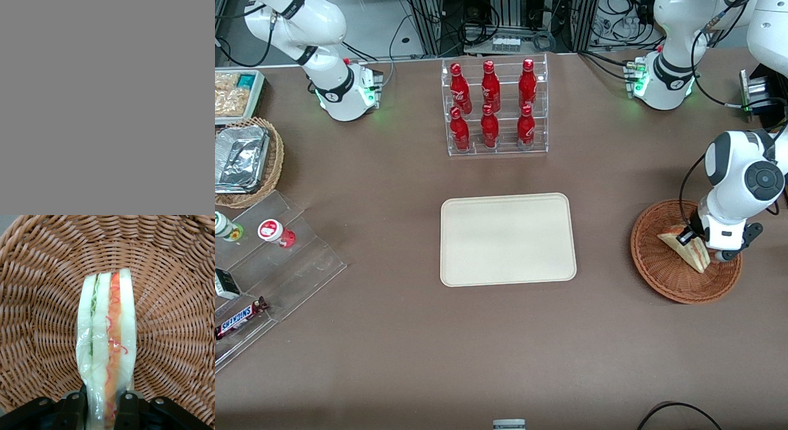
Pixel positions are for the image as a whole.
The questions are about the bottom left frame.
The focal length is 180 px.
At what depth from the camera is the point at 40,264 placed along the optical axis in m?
0.199

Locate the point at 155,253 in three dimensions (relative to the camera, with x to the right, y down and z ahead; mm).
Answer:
(53, -77, 197)

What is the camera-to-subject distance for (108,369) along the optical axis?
0.400 feet

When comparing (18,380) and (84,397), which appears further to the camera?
(18,380)

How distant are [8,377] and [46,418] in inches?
4.87

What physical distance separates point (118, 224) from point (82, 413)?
0.172m

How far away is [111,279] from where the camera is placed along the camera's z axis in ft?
0.526

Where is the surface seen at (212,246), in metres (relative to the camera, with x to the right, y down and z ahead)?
(0.096, -0.070, 0.158)

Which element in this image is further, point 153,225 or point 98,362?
point 153,225

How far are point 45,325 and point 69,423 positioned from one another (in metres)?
0.154

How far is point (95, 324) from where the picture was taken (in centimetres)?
13.6

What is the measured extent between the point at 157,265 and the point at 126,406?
153mm

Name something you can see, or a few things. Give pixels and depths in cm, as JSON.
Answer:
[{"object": "sandwich", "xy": [107, 350], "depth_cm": 12.7}]

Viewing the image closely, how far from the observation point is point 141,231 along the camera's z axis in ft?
0.618

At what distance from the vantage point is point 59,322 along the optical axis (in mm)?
221

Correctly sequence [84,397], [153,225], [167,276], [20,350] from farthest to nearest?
[20,350]
[167,276]
[153,225]
[84,397]

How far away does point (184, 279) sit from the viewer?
0.645 ft

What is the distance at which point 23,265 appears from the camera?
189 mm
